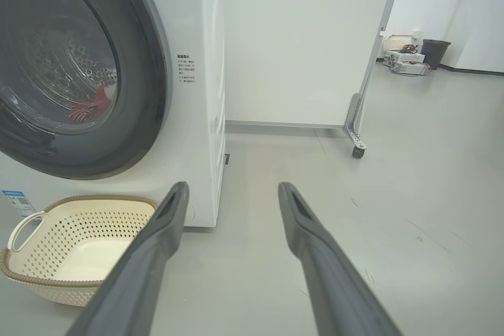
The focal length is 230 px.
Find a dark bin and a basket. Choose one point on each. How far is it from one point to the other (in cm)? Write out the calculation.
Dark bin: pixel (435, 47), depth ≈ 214.4 cm
Basket: pixel (66, 258), depth ≈ 54.5 cm
Difference across the image ≈ 281.8 cm
Depth difference = 214.4 - 54.5 = 159.9 cm
Distance = sqrt(difference across the image^2 + depth difference^2) = sqrt(281.8^2 + 159.9^2) = 324.0 cm
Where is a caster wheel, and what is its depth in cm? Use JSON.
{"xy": [358, 152], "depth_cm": 93.2}
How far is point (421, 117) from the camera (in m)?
1.274
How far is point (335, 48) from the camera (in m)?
0.839
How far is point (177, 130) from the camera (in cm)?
44.2
